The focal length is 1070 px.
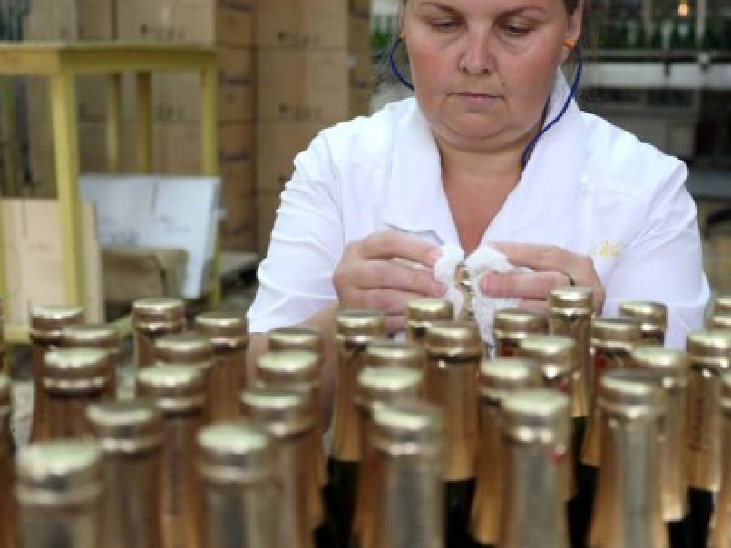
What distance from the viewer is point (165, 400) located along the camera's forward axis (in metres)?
0.47

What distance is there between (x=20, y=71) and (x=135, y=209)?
920 millimetres

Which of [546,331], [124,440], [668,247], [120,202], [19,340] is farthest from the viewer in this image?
[120,202]

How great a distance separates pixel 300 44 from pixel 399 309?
12.3ft

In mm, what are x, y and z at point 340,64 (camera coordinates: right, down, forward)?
(-107, -891, 4526)

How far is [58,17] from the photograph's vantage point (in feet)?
13.3

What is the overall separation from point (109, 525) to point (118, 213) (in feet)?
10.2

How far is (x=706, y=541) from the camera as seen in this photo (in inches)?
21.6

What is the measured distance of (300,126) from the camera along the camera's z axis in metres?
4.58

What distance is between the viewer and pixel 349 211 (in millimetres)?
1292

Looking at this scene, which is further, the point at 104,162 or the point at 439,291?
the point at 104,162

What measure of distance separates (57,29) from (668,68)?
10.4 ft

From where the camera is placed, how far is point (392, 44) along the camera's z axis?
1418 millimetres

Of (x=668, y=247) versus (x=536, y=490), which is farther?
(x=668, y=247)

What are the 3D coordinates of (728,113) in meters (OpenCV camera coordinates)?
(3.05, -1.35, 8.81)

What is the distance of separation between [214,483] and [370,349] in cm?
17

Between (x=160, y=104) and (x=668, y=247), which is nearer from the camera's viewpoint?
(x=668, y=247)

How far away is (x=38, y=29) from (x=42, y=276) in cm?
147

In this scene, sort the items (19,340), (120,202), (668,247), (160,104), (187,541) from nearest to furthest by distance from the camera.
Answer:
1. (187,541)
2. (668,247)
3. (19,340)
4. (120,202)
5. (160,104)

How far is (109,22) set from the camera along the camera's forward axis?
411 centimetres

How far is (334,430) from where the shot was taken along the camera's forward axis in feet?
2.16

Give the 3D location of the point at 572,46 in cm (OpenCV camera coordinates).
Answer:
(25, -27, 126)

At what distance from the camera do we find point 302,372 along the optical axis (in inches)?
20.1
